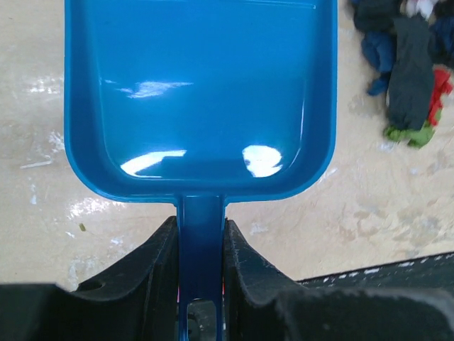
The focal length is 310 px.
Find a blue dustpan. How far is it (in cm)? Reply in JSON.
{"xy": [201, 77], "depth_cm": 14.5}
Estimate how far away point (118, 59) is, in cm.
14.2
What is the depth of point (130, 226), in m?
0.289
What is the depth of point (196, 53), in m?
0.144
